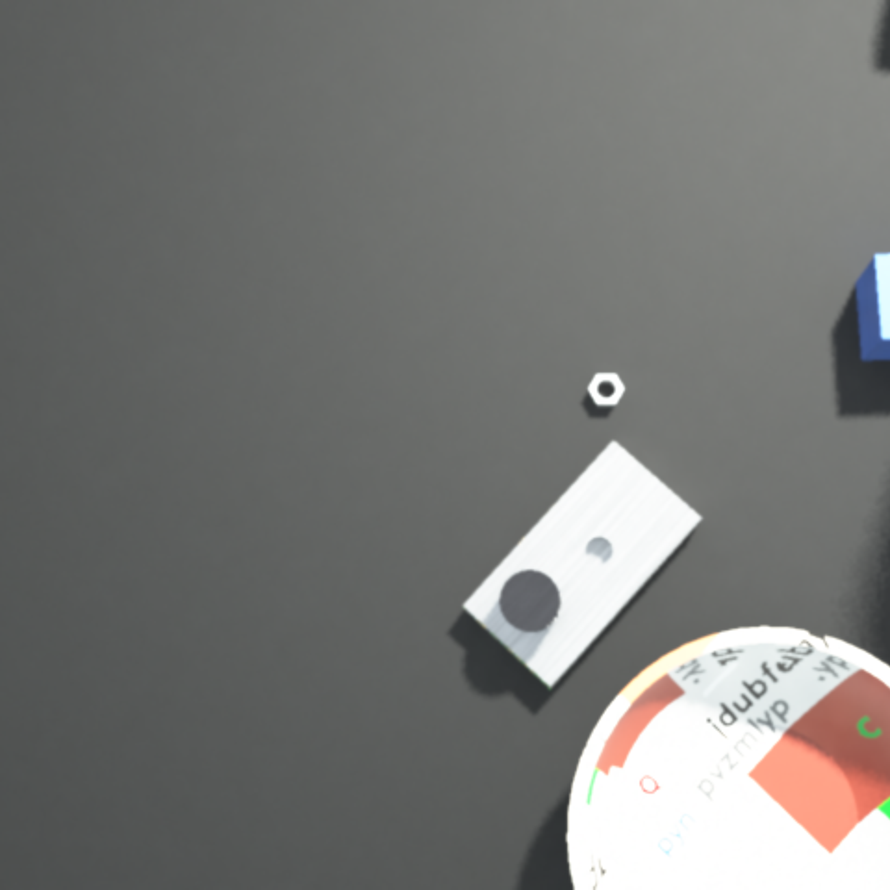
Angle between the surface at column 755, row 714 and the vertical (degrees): 58
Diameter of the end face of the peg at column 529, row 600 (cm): 2
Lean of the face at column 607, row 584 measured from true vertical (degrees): 90
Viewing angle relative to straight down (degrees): 12
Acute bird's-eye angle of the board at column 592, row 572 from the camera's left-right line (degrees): 47
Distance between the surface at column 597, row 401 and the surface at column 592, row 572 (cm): 5
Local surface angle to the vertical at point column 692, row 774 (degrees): 90
